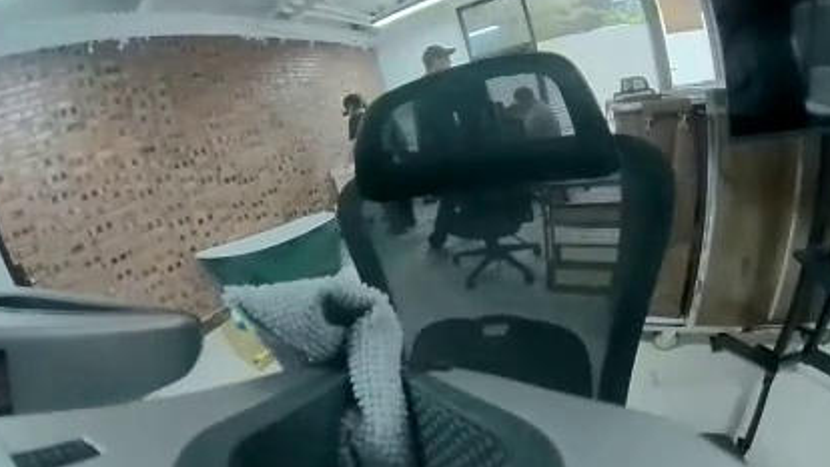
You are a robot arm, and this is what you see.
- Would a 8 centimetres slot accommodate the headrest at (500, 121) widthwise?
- No
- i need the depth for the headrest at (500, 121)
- 34.7 centimetres
